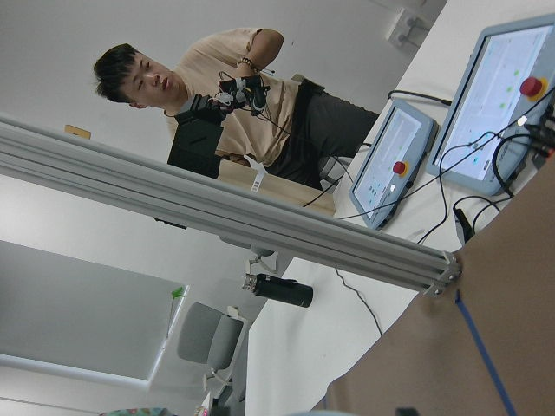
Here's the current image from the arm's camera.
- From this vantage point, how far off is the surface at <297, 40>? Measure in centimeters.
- approximately 220.3 cm
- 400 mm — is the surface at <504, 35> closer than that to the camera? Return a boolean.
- false
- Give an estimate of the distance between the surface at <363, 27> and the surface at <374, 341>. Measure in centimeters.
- approximately 182.2 cm
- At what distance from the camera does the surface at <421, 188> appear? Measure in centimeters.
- approximately 83.8 cm
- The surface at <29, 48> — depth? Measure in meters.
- approximately 2.221 m
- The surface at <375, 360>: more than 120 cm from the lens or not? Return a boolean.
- false
